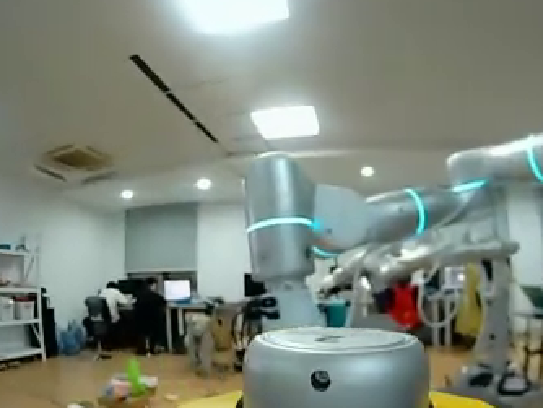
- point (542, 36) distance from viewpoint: 168.6 cm.
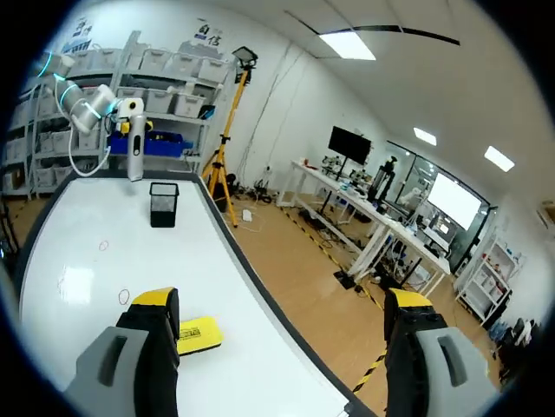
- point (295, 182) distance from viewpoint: 347.1 cm.
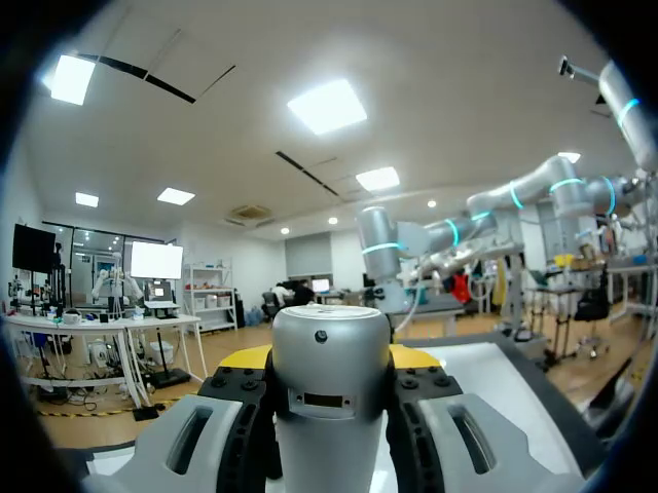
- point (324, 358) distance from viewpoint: 7.0 cm.
